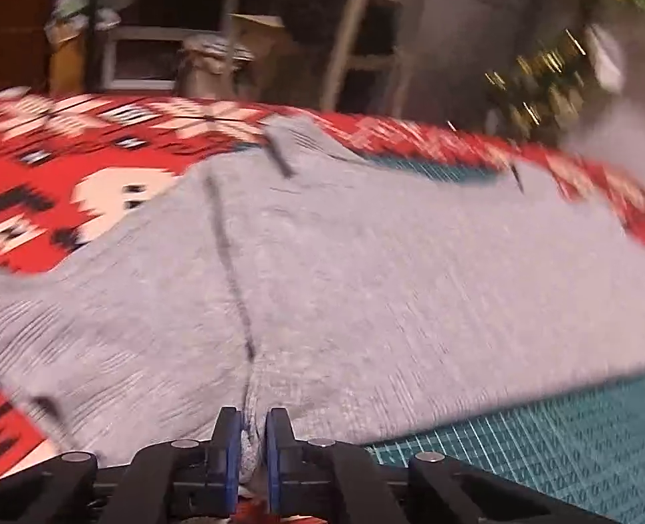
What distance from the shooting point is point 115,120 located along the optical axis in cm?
34.8

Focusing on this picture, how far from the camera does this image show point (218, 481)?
0.093 m

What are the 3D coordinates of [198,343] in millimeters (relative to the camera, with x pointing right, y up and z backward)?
(-49, -32, -192)

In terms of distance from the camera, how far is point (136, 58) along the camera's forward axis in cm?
161.9

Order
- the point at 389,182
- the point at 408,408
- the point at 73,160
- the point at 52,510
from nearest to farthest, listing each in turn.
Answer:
the point at 52,510
the point at 408,408
the point at 73,160
the point at 389,182

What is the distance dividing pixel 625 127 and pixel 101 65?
68.06 inches

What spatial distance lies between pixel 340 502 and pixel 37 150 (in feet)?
1.009

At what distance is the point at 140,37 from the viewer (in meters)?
1.572

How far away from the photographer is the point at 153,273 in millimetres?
218

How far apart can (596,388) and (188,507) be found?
9.58 inches

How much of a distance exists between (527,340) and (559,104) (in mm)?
1490

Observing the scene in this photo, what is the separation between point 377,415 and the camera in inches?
7.48

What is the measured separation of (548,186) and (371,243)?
0.755 ft

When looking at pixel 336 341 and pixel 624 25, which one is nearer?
pixel 336 341

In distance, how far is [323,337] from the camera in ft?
0.707

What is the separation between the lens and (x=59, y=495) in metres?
0.070

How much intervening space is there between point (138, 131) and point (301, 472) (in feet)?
1.013

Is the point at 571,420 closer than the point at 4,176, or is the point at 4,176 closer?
the point at 571,420

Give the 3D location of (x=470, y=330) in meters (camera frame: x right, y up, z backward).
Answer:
(0.077, -0.034, -0.249)

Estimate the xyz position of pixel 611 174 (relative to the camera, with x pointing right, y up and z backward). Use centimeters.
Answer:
(41.8, 13.2, -62.3)

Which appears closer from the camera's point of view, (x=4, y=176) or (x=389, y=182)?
(x=4, y=176)

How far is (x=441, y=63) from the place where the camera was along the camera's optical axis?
64.23 inches

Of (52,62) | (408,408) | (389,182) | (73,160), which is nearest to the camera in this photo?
(408,408)
